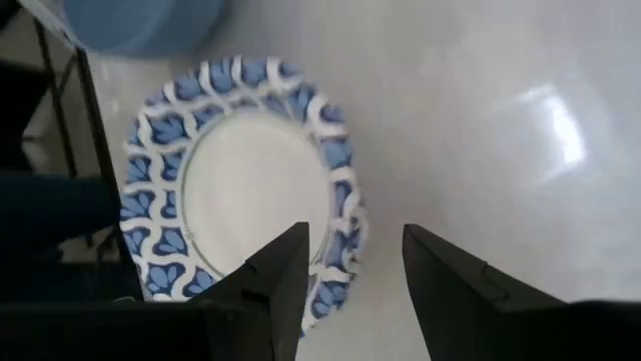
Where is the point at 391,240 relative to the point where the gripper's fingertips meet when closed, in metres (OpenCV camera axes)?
(0.040, 0.023, 0.122)

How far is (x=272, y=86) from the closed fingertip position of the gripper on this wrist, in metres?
0.117

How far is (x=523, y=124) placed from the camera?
0.195 metres

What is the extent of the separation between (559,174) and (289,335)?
18.9 cm

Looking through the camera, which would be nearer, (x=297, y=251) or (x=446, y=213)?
(x=297, y=251)

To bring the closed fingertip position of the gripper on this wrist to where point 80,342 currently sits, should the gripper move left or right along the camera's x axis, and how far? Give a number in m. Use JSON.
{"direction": "left", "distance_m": 0.037}

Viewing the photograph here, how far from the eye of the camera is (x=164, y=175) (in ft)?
0.817

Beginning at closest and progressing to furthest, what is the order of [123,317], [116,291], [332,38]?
[123,317] < [332,38] < [116,291]

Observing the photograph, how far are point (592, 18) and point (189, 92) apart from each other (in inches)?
9.75

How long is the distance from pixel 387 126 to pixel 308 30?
10.7 centimetres

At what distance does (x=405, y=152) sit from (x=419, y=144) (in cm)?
1.1

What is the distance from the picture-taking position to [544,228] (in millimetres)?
191

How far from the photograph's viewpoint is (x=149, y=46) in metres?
0.243

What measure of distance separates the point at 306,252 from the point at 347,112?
0.580 feet

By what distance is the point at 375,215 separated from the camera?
9.30 inches

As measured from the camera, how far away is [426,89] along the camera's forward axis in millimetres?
220

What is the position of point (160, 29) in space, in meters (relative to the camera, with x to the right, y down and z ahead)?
(-0.118, -0.112, 0.236)

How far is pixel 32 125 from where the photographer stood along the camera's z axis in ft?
5.647

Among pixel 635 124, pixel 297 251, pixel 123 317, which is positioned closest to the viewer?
pixel 123 317

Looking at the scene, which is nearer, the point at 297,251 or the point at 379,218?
the point at 297,251

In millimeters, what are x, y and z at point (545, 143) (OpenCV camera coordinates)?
(133, -23, 189)

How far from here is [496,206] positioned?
20.2 centimetres

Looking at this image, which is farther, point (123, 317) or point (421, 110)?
point (421, 110)

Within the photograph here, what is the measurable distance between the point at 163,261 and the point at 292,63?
18.7 cm

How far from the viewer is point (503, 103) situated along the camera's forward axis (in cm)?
20.0

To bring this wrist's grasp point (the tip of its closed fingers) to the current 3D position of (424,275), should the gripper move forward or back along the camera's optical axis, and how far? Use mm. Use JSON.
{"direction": "back", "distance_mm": 24}

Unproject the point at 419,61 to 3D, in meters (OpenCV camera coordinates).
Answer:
(0.068, -0.083, 0.222)
